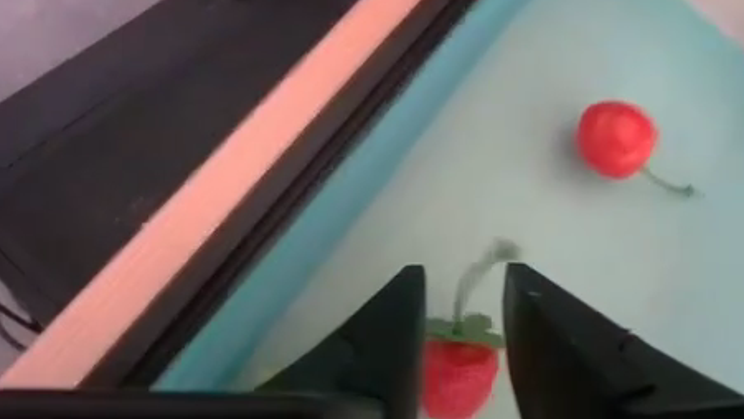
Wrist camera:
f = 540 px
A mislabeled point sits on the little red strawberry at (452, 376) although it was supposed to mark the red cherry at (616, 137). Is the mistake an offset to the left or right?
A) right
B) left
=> B)
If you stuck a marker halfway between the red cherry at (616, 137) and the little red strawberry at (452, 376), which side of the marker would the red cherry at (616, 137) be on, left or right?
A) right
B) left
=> A)
